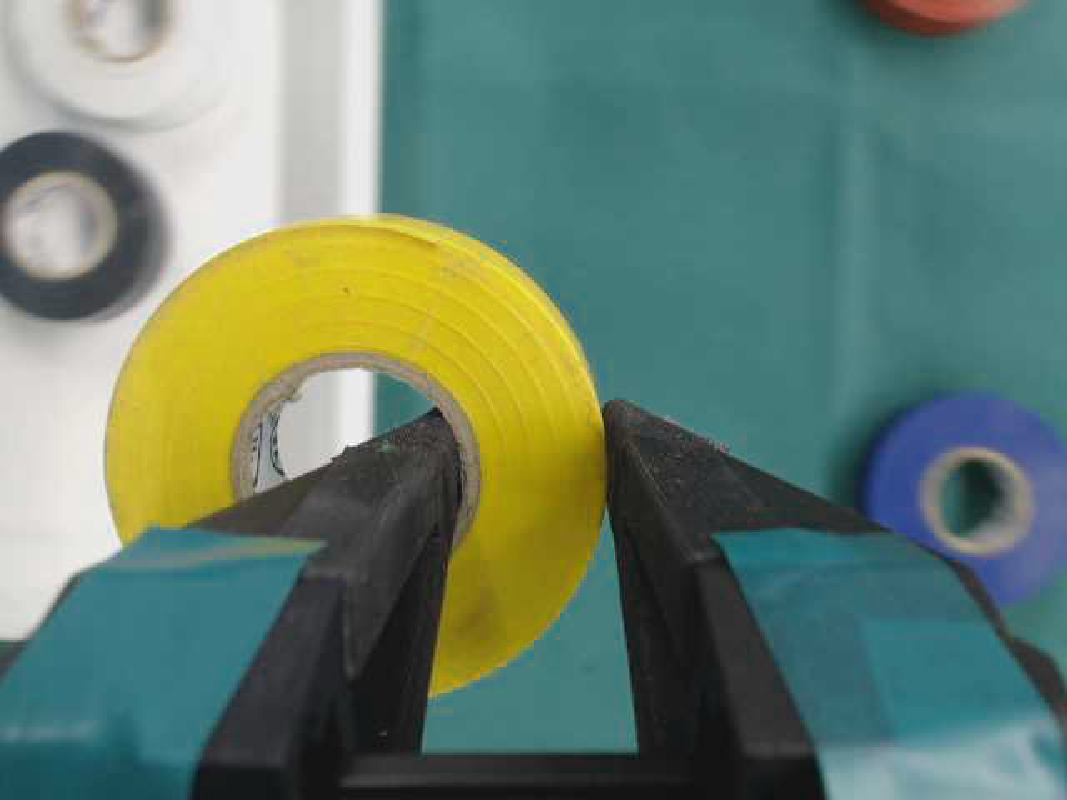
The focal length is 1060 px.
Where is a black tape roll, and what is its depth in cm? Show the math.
Position in the image: (120, 270)
Endpoints: (80, 137), (80, 317)
Size in pixels = 317 − 137 = 180 px
Physical size ≈ 6.3 cm
Distance = focal length × physical size / size in pixels = 1060 × 6.3 / 180 = 37.1 cm
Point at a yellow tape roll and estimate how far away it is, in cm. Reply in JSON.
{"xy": [405, 299], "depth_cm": 14.4}
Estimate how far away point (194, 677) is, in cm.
7.5
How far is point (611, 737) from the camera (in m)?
0.39
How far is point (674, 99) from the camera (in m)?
0.39
